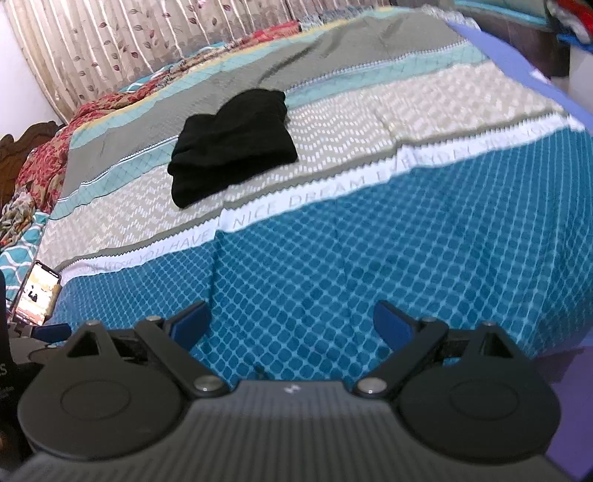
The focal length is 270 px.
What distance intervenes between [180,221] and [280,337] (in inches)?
10.66

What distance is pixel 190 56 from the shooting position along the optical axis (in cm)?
100.9

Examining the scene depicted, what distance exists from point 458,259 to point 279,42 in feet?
2.629

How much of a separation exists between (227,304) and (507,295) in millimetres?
253

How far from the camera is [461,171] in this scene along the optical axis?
0.263m

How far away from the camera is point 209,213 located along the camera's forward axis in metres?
0.386

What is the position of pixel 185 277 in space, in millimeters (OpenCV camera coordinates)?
(-127, 47, 313)

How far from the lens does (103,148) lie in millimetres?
744

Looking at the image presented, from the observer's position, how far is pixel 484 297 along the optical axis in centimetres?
17.1

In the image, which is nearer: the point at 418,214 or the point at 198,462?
the point at 198,462

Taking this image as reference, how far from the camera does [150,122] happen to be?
27.84 inches

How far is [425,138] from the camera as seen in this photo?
0.319m

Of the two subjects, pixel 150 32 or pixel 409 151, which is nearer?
pixel 409 151

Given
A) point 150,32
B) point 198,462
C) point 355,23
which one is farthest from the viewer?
point 150,32

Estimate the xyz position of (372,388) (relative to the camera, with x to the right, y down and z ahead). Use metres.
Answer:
(0.018, 0.034, 0.055)

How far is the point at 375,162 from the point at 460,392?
0.312m

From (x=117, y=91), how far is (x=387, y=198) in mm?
1545

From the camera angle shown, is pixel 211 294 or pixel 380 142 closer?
pixel 211 294

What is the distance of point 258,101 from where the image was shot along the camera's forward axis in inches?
17.40

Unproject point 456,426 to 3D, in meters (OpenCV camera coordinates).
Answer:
(0.032, 0.037, 0.038)

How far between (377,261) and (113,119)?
1.039m

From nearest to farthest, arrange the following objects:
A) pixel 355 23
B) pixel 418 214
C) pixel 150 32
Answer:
pixel 418 214 → pixel 355 23 → pixel 150 32

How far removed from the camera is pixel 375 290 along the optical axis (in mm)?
216
